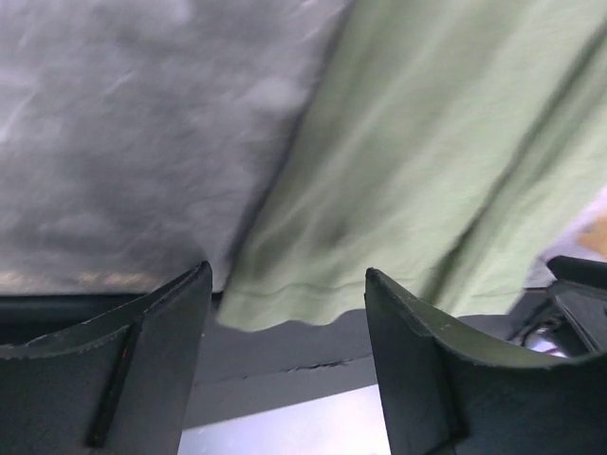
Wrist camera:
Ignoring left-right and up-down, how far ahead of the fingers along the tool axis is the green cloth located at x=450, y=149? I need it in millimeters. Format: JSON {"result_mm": 49}
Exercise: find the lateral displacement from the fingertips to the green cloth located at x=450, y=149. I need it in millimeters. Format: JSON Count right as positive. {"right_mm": 69}
